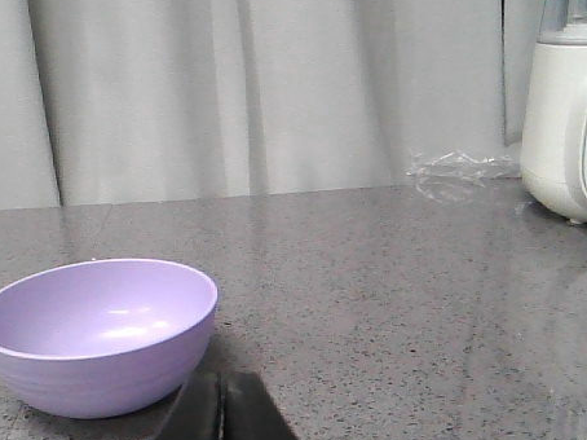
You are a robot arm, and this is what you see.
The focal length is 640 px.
Q1. Left or right: which way must the jaws travel to line up with the bowl located at (97, 334)?
A1. Left.

Q2. Would the hand remain short of the bowl located at (97, 334) following a 10 cm forward move along its axis? (yes/no)
A2. Yes.

